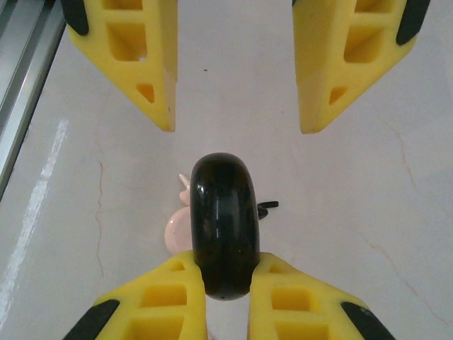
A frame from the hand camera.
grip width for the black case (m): 0.02
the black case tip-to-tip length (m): 0.04
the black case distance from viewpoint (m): 0.08
